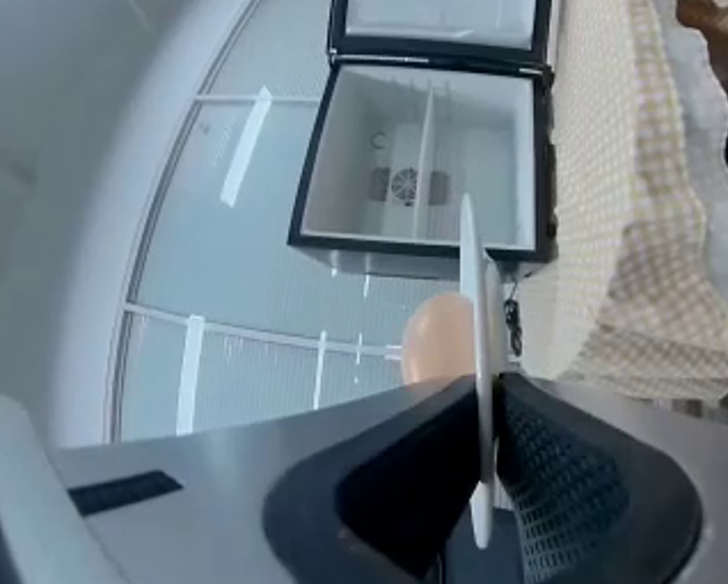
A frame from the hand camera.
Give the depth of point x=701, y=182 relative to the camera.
9.6 inches

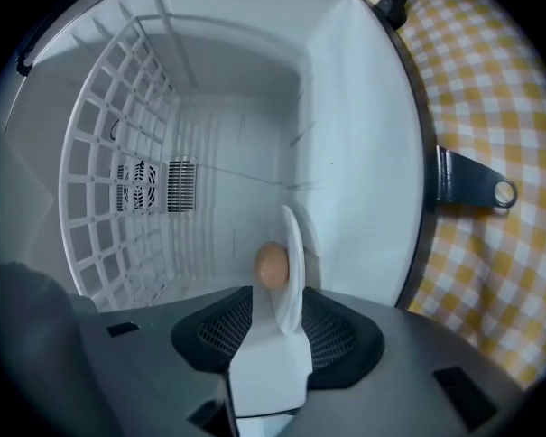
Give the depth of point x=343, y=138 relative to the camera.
3.3 inches

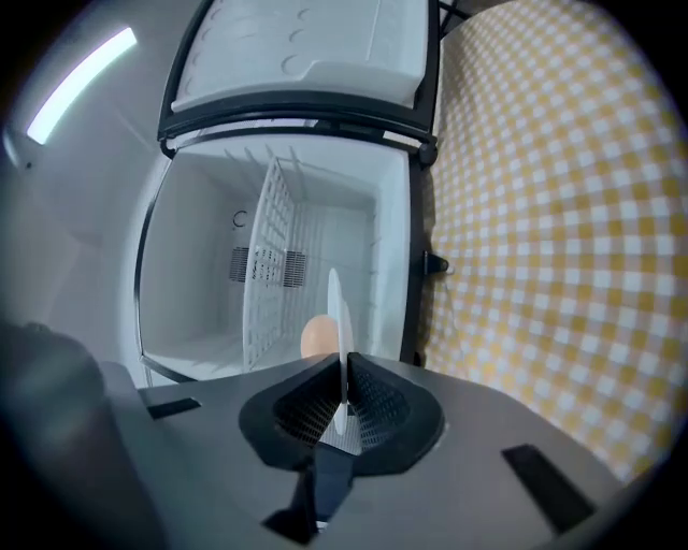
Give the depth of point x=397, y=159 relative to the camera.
8.7 inches

